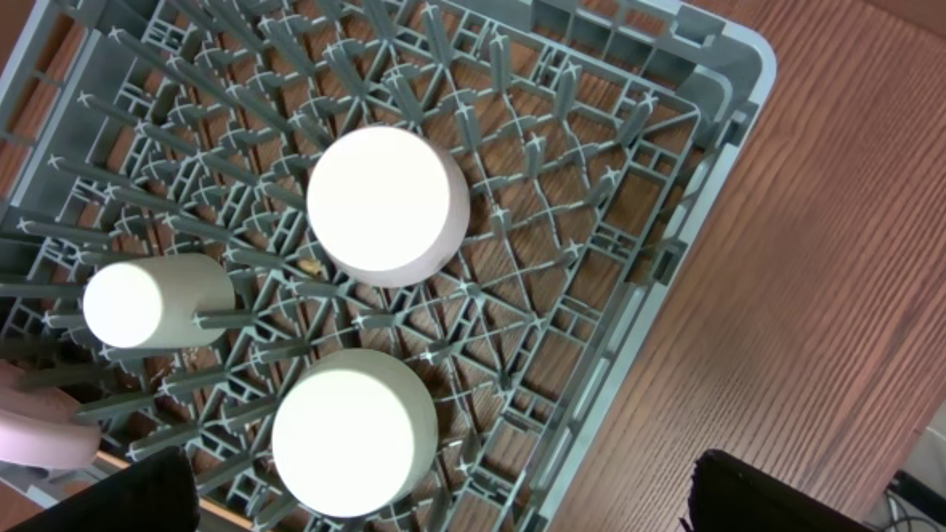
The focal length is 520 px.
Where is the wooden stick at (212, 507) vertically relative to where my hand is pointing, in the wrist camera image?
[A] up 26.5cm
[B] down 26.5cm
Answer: [B]
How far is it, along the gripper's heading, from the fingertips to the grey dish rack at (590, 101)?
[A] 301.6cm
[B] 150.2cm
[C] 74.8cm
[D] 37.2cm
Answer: [D]
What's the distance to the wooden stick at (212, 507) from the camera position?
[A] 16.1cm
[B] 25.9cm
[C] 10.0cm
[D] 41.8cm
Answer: [D]
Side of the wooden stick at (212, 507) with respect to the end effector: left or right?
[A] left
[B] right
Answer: [A]
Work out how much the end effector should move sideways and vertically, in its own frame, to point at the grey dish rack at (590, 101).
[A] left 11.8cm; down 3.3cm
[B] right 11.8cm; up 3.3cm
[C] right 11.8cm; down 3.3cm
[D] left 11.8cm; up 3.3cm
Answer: [B]
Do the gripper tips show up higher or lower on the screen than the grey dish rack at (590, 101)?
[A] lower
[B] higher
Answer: [A]
